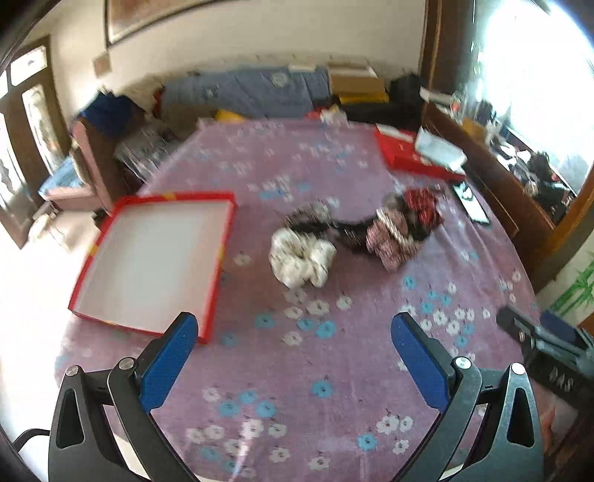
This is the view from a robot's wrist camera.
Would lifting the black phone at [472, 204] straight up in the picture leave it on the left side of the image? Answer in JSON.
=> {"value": "no"}
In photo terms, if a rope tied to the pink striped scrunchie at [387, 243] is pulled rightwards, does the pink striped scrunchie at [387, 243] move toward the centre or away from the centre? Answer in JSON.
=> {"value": "away from the centre"}
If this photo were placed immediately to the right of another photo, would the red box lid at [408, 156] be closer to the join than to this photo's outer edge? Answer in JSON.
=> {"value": "no"}
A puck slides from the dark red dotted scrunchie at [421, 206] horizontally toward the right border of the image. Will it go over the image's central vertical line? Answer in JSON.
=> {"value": "no"}
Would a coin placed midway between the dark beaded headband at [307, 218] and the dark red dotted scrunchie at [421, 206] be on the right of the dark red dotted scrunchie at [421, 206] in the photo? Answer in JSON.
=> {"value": "no"}
